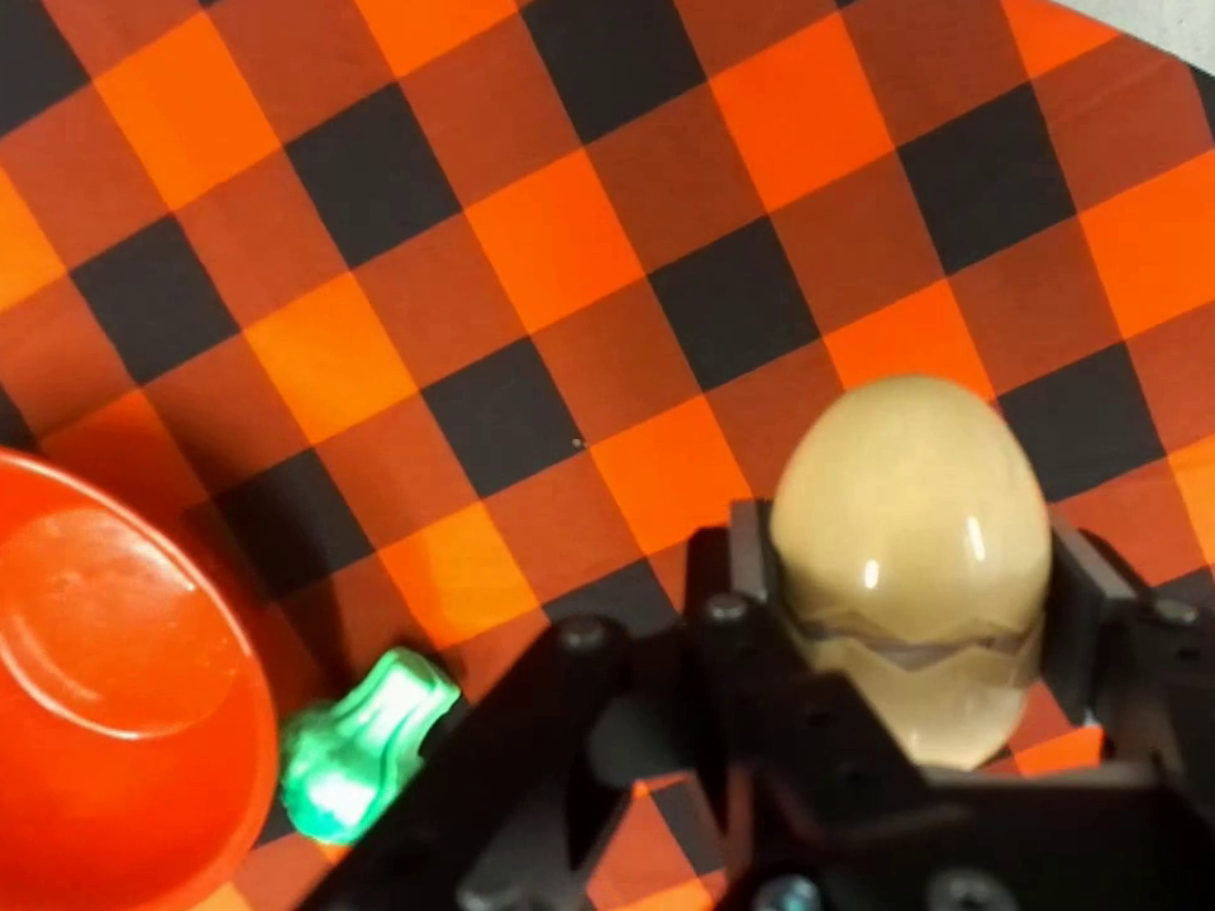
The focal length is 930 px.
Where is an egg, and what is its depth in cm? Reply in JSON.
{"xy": [910, 481], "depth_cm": 13.6}
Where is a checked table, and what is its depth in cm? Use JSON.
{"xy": [663, 190], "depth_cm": 27.8}
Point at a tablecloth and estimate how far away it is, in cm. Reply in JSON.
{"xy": [549, 247], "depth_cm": 28.3}
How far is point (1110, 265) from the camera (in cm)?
27.9
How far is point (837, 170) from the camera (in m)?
0.274
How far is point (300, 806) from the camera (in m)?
0.283
